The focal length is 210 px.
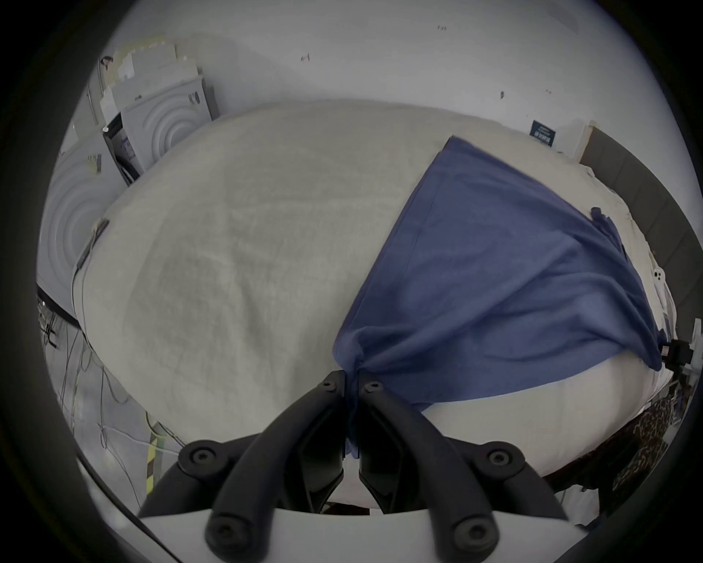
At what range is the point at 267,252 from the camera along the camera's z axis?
17.4 cm

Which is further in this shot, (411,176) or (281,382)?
(411,176)

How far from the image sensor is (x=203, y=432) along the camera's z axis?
9.3 centimetres

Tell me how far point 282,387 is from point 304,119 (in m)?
0.602

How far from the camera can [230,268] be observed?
16.6cm

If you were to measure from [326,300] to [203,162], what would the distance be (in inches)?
17.97

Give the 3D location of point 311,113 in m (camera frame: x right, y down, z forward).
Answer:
(-0.124, -0.515, 0.489)

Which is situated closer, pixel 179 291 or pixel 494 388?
pixel 494 388

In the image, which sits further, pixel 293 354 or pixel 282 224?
pixel 282 224

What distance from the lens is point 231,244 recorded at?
7.18 inches

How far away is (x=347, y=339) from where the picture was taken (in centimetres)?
12.9

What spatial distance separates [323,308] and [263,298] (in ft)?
0.159

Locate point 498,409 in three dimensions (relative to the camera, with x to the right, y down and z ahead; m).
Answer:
(0.103, 0.090, 0.104)

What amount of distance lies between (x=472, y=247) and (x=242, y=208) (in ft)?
0.822

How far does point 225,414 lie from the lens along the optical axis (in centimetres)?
10.2

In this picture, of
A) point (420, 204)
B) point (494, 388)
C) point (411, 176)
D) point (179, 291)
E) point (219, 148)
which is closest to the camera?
point (494, 388)

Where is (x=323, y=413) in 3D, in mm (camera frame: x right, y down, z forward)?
(-11, 50, 69)

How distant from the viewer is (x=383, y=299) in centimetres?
14.5

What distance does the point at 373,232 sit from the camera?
185 mm

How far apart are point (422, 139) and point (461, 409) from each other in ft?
1.393

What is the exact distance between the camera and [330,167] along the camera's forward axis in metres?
0.257

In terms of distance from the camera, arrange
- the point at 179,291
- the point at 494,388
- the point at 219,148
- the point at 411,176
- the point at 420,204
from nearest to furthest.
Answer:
the point at 494,388
the point at 179,291
the point at 420,204
the point at 411,176
the point at 219,148

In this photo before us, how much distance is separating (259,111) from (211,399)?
1002mm
